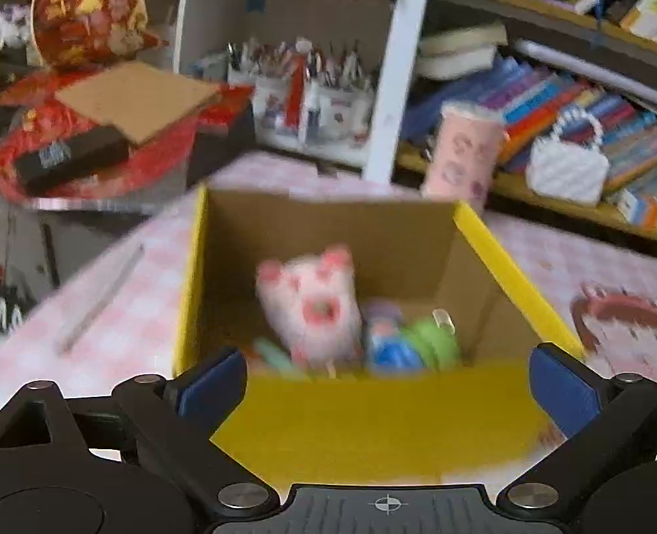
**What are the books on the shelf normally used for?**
They are normally used for reading.

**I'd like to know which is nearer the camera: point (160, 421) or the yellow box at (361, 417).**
point (160, 421)

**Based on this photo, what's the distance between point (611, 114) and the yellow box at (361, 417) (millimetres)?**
699 mm

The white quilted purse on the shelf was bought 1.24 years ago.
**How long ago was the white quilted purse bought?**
1.24 years ago

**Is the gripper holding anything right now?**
No, the gripper's jaws are open with nothing held between them.

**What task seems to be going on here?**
Picking up or putting away small toys

